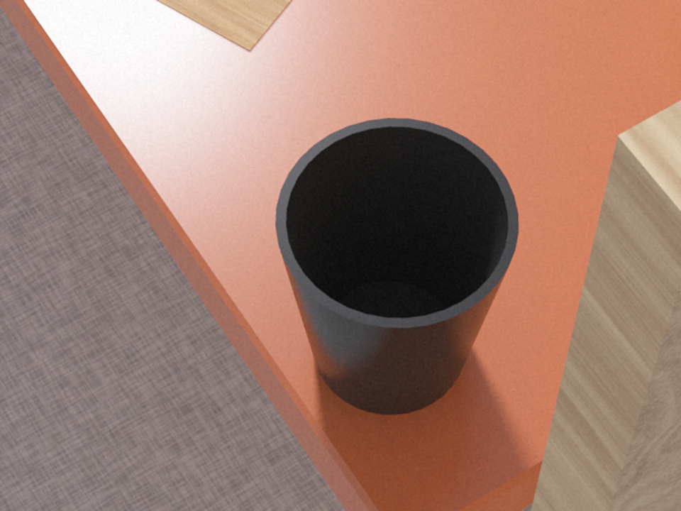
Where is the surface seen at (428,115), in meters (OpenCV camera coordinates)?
(0.030, -0.047, 0.686)

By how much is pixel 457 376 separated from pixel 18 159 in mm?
878

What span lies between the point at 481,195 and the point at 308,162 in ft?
0.170

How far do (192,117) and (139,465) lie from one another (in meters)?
0.692

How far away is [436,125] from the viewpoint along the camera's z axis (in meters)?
0.591

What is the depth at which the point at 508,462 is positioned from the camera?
62.4 cm

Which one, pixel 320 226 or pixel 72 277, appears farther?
pixel 72 277

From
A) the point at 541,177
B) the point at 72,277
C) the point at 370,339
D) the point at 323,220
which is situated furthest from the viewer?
the point at 72,277

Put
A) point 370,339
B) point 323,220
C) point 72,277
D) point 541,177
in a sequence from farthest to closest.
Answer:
1. point 72,277
2. point 541,177
3. point 323,220
4. point 370,339

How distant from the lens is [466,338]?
59.0cm

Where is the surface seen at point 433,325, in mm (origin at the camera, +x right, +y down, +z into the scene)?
(26, 19, 561)

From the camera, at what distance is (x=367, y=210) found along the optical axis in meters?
0.620

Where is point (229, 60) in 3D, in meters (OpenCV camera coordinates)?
(-0.038, -0.067, 0.697)

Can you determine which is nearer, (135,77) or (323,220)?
(323,220)

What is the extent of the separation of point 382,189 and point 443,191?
19 mm

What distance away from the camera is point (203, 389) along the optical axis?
1.374 m

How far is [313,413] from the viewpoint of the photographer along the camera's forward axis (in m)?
0.632

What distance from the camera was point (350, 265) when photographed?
2.091 ft

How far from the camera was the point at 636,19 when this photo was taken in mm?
707

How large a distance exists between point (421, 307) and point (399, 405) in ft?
0.124

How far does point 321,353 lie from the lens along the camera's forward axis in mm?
607

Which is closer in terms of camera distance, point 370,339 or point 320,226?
point 370,339
